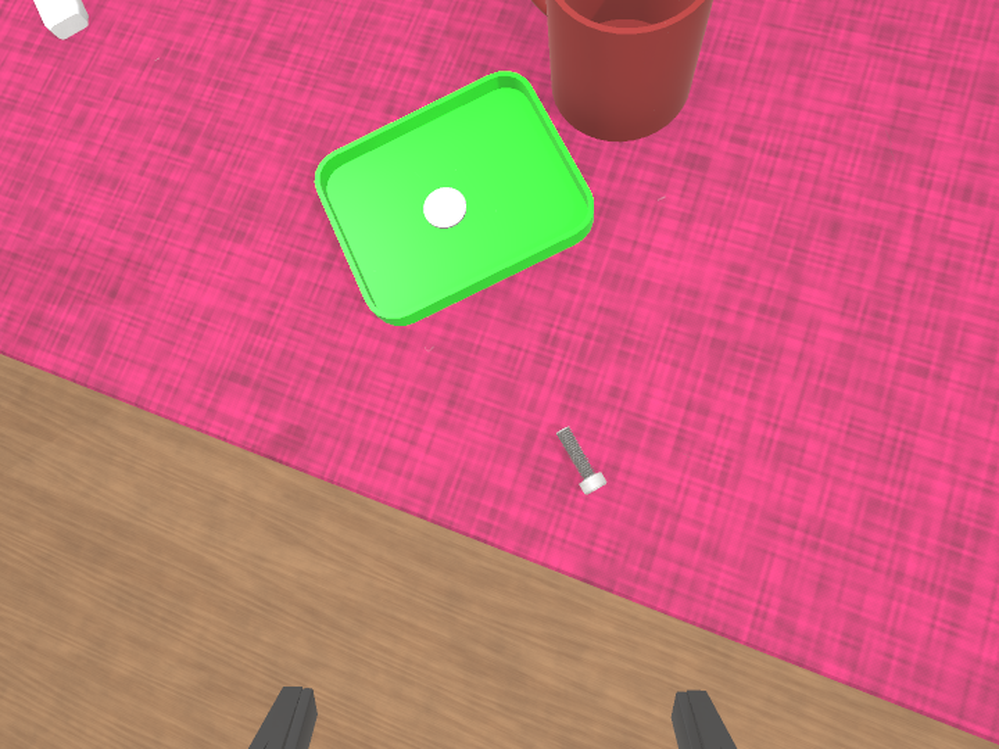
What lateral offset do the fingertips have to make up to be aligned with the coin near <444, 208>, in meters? 0.030 meters to the left
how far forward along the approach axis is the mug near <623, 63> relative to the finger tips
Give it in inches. 10.3 inches
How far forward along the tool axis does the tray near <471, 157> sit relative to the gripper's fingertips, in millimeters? 313 millimeters
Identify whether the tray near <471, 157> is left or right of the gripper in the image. left
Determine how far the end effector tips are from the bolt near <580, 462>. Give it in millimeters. 216 millimeters
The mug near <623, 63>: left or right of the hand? right
